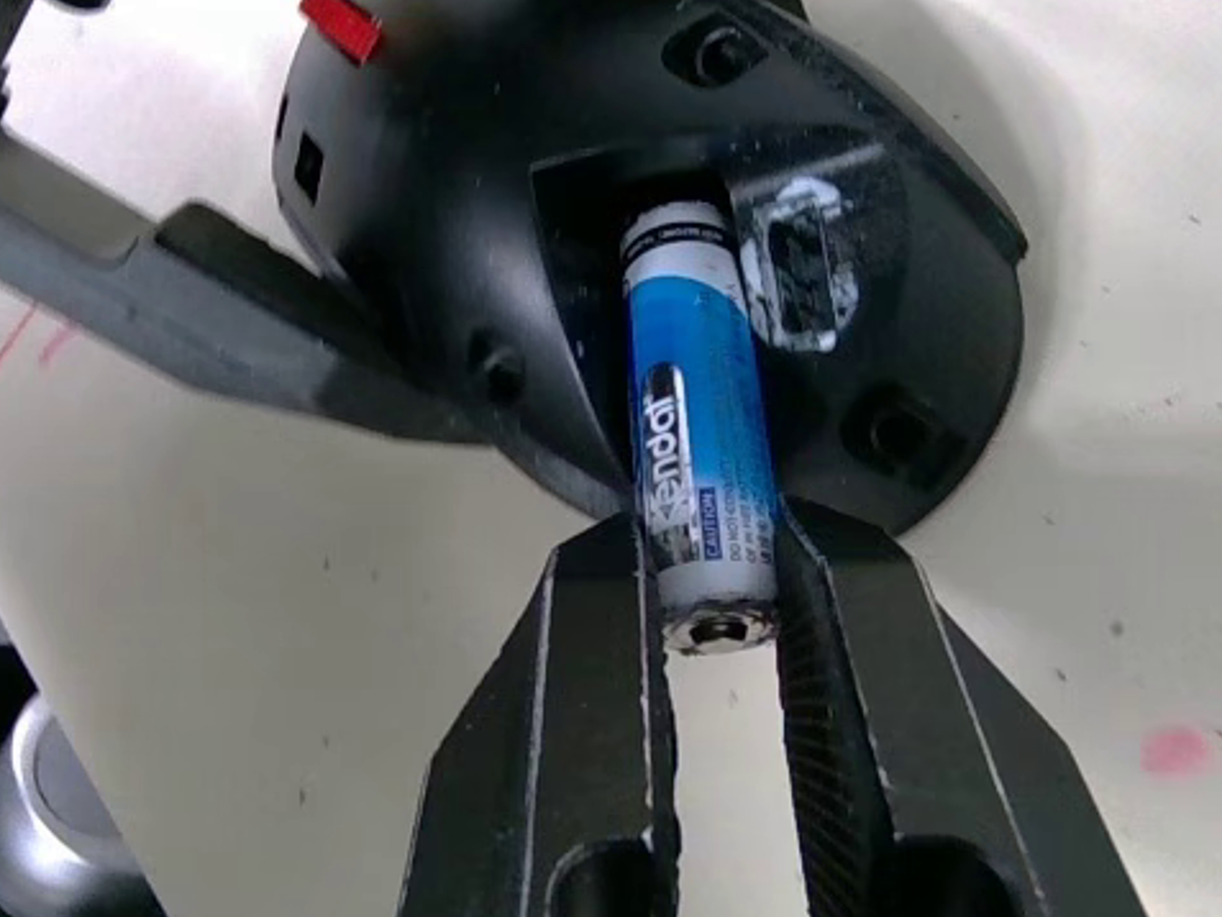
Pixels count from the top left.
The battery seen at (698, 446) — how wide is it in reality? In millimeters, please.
13 millimeters.
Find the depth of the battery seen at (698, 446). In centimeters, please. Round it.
10 centimeters.
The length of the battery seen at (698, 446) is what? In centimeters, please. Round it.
5 centimeters.
